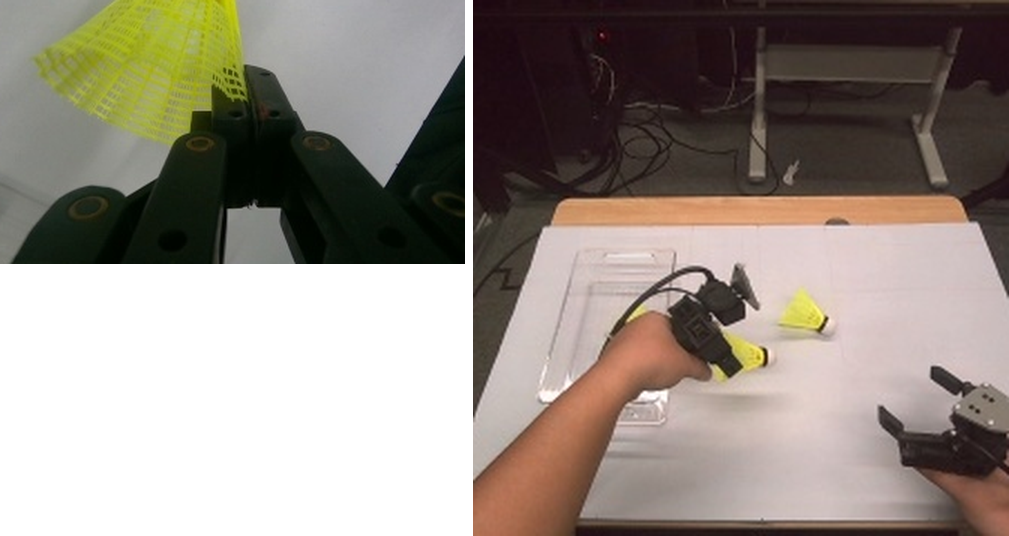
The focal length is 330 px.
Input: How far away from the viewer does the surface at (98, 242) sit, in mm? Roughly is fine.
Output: 53 mm
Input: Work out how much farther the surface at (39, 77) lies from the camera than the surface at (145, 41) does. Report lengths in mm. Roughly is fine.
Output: 61 mm
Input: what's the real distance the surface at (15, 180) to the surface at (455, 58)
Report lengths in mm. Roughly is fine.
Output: 296 mm
